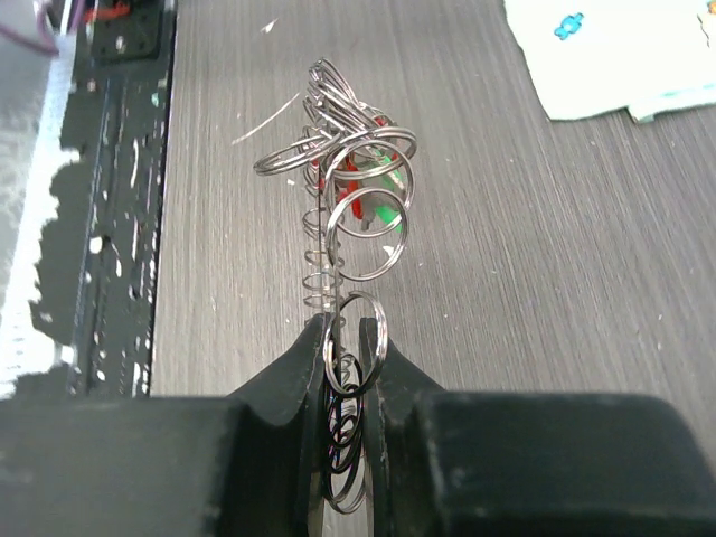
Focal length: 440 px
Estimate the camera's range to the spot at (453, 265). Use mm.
341
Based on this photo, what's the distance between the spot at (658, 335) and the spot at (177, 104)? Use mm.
454
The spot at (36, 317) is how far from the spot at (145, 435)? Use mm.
404
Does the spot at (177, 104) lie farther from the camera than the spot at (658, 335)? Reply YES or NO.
YES
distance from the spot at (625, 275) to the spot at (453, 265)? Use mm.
128
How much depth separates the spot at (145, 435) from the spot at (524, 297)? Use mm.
295
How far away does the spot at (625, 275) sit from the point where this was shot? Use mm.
327
